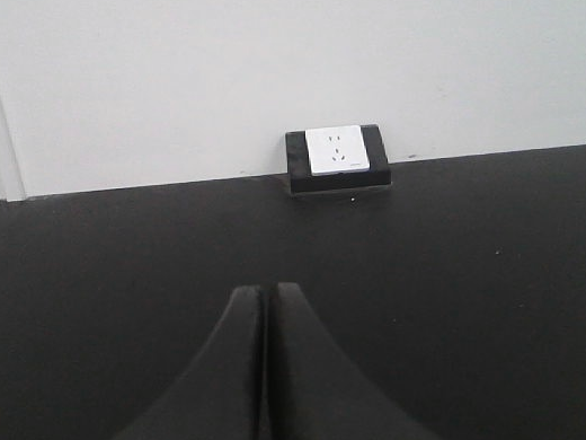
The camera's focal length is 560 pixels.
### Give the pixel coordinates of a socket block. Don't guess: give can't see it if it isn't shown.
<337, 159>

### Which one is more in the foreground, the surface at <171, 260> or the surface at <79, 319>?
The surface at <79, 319>.

